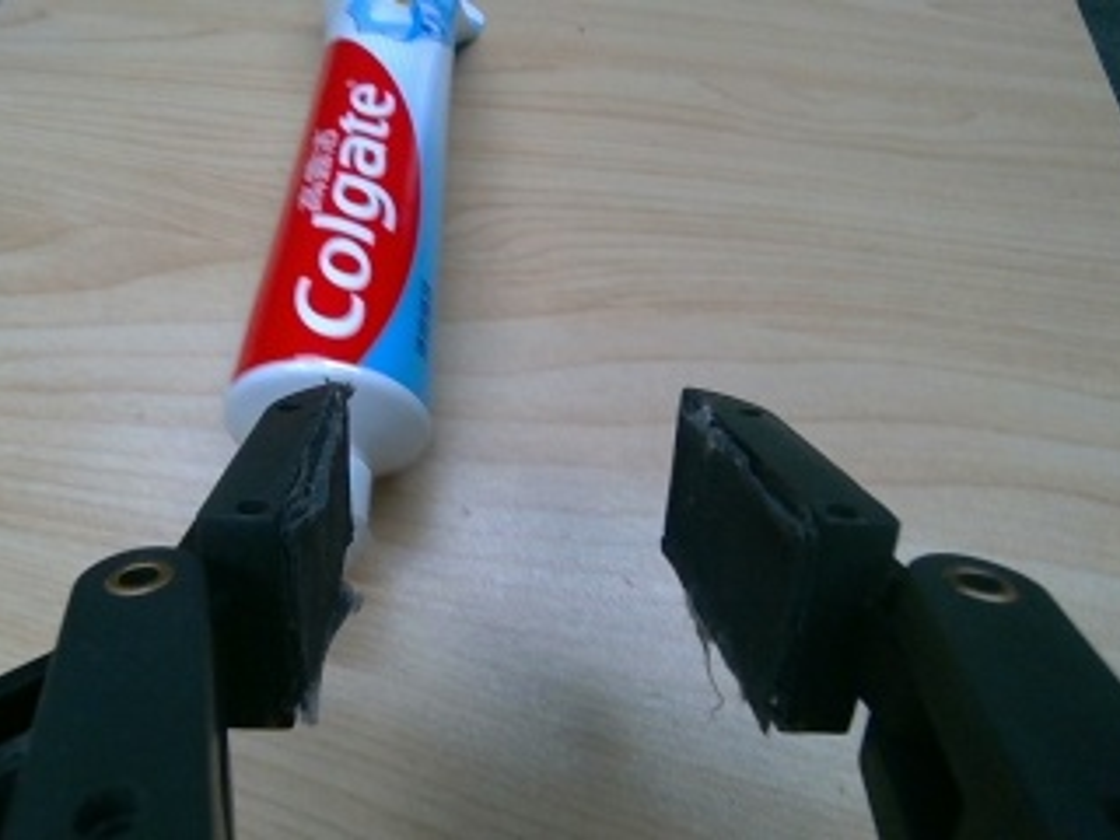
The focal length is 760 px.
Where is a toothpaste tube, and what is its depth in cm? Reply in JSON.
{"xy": [344, 302], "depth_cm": 13.1}
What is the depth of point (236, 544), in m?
0.071
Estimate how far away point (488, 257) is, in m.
0.190
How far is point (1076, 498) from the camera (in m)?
0.151
